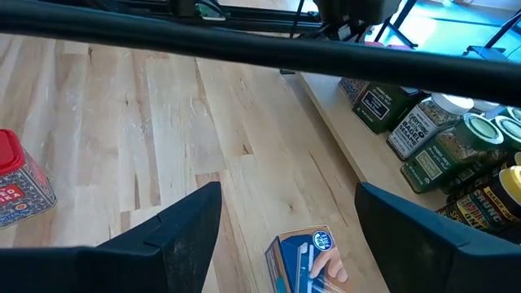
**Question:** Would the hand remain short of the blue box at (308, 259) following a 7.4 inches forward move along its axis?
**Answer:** Nope.

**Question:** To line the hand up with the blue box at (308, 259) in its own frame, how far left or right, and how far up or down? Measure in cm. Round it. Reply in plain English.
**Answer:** To center the blue box at (308, 259) on the tool axis, the gripper moves 3 centimeters right and 13 centimeters down.

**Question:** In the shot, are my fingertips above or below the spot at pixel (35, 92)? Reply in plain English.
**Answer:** In the shot, the fingertips are below the spot at pixel (35, 92).

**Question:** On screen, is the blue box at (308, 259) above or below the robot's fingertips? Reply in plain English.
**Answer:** The blue box at (308, 259) appears below the robot's fingertips in the frame.

